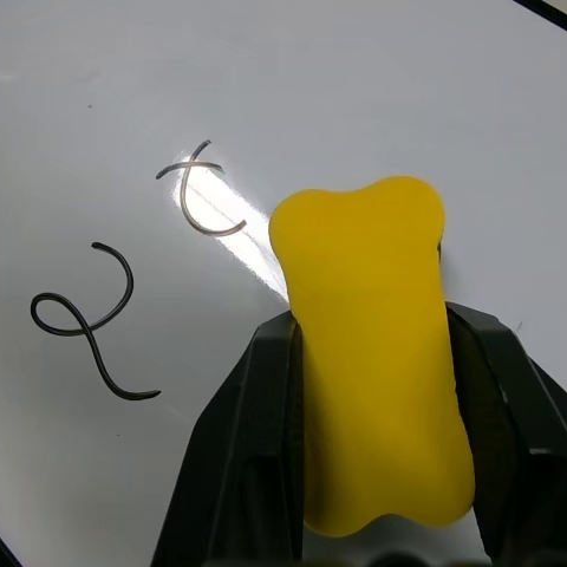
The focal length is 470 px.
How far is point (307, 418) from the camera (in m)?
0.083
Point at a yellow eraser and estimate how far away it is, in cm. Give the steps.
Pixel: (375, 354)
Opposite edges: (353, 190), (390, 513)
Size in the image = √((390 - 353)² + (513 - 190)²) = 325 px
Physical size ≈ 6.1 cm
Distance from the camera = focal length × physical size / size in the image = 470 × 6.1 / 325 = 8.8 cm
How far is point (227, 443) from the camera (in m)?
0.062
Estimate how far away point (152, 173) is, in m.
0.127
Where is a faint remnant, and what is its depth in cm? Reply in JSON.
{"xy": [184, 197], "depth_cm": 12.7}
